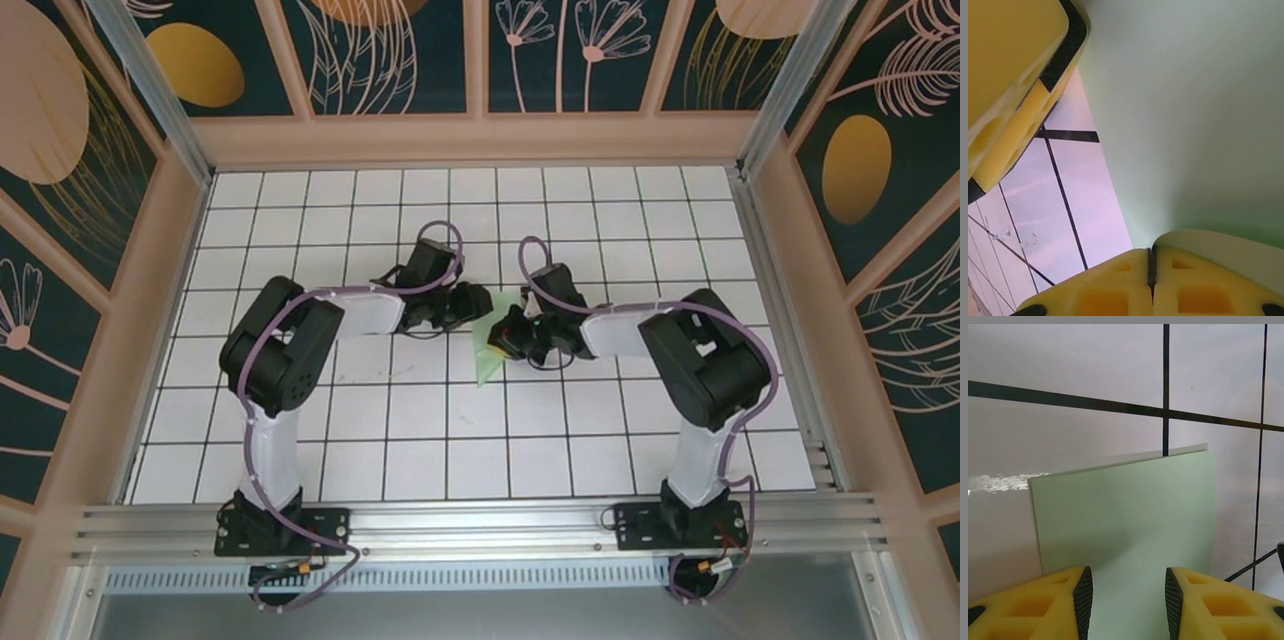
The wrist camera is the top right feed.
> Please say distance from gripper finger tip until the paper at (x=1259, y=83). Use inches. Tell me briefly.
The gap from the gripper tips to the paper at (x=1259, y=83) is around 2 in.
